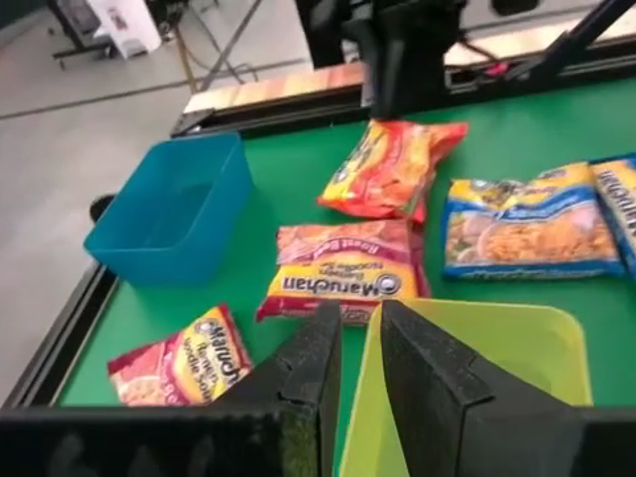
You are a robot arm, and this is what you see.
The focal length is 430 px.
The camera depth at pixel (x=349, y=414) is 317 millimetres.
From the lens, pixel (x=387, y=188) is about 423 millimetres away.
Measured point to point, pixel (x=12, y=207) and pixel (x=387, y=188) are 2725 millimetres apart.
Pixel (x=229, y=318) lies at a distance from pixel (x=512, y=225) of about 254 millimetres.
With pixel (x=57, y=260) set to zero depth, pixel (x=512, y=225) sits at -1645 millimetres.
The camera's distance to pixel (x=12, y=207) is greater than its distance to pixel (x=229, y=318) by 2071 millimetres.
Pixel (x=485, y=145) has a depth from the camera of 482 millimetres.
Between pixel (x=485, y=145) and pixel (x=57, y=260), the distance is 2080 millimetres.
